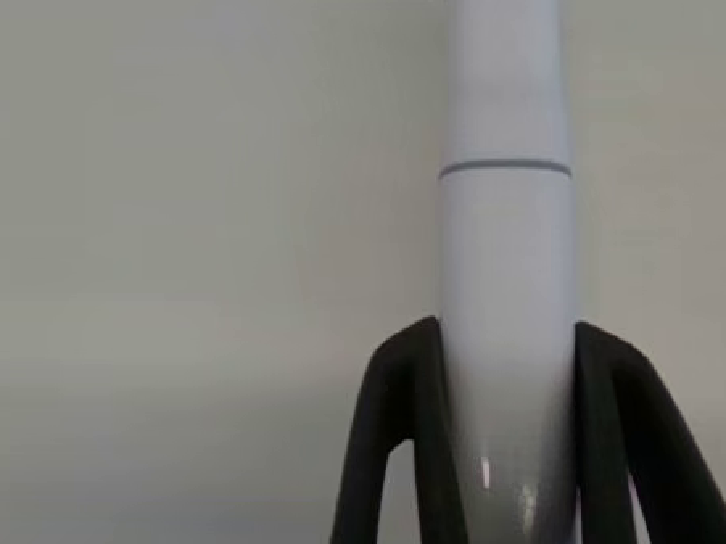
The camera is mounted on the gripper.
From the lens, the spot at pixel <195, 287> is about 6 inches away.
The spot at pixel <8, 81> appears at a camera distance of 7 inches.
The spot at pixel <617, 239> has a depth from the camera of 6 inches.
